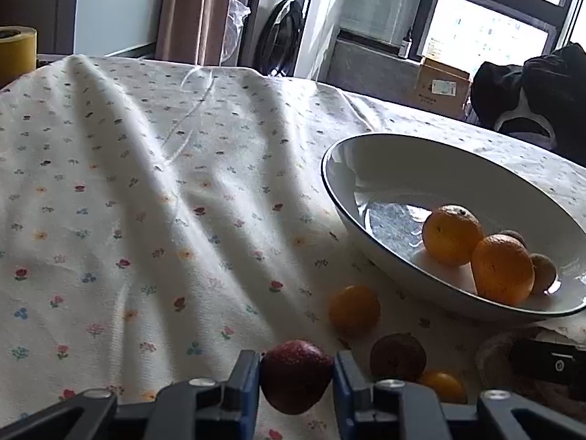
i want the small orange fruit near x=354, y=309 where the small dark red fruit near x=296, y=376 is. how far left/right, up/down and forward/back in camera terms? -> left: 3 cm, down: 1 cm and back: 9 cm
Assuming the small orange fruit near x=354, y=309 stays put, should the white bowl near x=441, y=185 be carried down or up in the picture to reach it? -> down
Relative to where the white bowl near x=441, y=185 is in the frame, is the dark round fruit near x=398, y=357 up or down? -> down
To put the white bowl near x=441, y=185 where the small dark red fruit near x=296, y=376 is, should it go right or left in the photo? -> left
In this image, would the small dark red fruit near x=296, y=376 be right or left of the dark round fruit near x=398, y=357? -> left
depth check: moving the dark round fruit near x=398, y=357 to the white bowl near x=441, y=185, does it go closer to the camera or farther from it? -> farther
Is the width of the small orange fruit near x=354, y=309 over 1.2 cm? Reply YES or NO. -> YES
